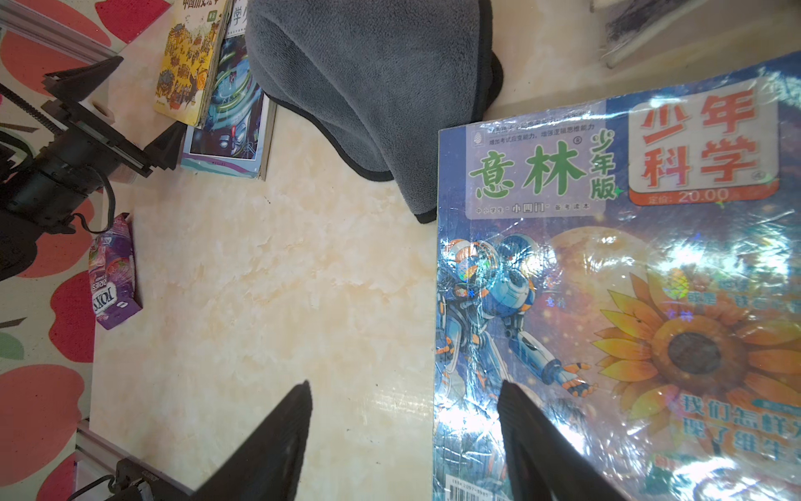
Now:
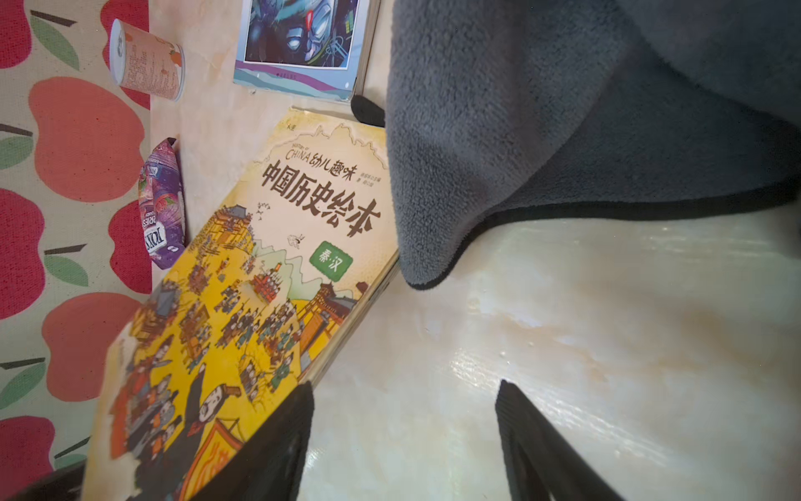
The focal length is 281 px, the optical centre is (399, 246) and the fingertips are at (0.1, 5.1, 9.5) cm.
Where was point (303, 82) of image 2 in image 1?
[230, 167]
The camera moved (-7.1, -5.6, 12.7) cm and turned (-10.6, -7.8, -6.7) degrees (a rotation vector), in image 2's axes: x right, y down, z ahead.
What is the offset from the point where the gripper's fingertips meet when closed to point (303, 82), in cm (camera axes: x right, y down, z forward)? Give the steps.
Same point in image 1: (230, 167)
Lens distortion: small
Corrected for the turn = (230, 167) rotated by (10.6, 7.8, 6.7) degrees = (281, 97)
Parallax in x = 281 - 303 = -22 px
Pixels from centre = 281 - 399 = -118 px
Depth = (focal length * move right - pixels from centre * move ahead) / parallax = (281 * (-7.1) - (-118) * 12.7) / (-22) = (-1995.1 - (-1498.6)) / (-22) = -496.5 / (-22) = 22.6 cm
Right of the camera: about -7.7 cm
Down from the camera: about -12.3 cm
From the fingertips = (right, down, depth) - fingertips = (-7.7, -12.3, 22.6) - (0.1, 5.1, 9.5) = (-7.8, -17.4, 13.1) cm
Between the fingers? no
